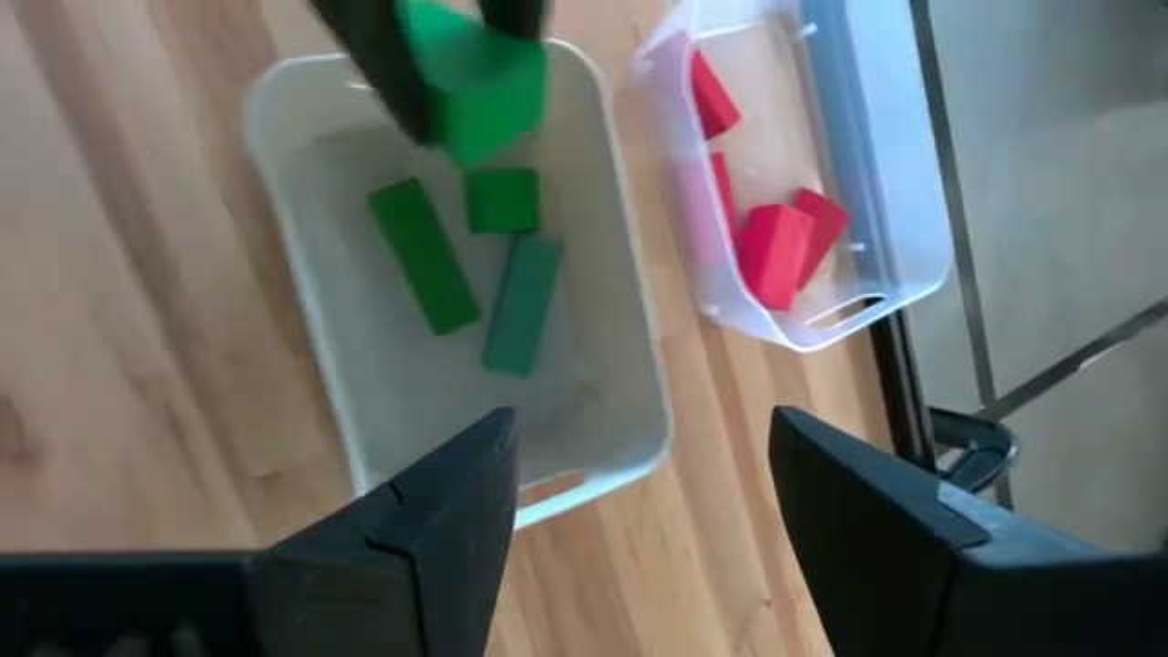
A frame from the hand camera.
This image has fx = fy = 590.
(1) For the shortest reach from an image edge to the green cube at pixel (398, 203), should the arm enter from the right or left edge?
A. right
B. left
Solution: B
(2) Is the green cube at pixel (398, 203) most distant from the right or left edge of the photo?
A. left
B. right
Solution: B
